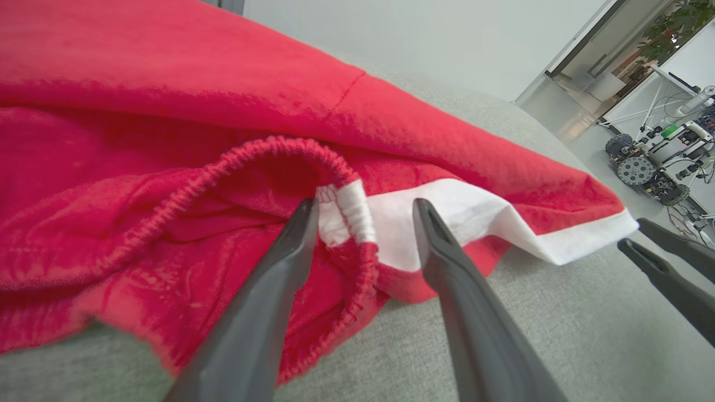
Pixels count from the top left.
Prompt: Guess how far pixel (495, 325) is from the lens. Answer in a sentence.
Response: The photo places pixel (495, 325) at a depth of 6.1 centimeters.

Prompt: what is distance of pixel (301, 83) to the camera
Answer in a sentence.
Response: The photo places pixel (301, 83) at a depth of 10.0 centimeters.

Prompt: What is the distance between the camera and pixel (543, 301)? Answer in a sentence.
Response: The camera is separated from pixel (543, 301) by 16.8 centimeters.

Prompt: How much deeper does pixel (491, 154) sit in the image than pixel (381, 297)? Answer in a sentence.
Response: Behind pixel (381, 297), at a greater camera distance, sits pixel (491, 154), by 2.2 centimeters.

Prompt: Is pixel (270, 15) farther from the camera than pixel (118, 364)? Answer yes or no.
Response: Yes

Prompt: Tell me the distance between pixel (301, 83) and pixel (491, 154). Answer in a sentence.
Response: From pixel (301, 83) to pixel (491, 154) it is 9.9 centimeters.

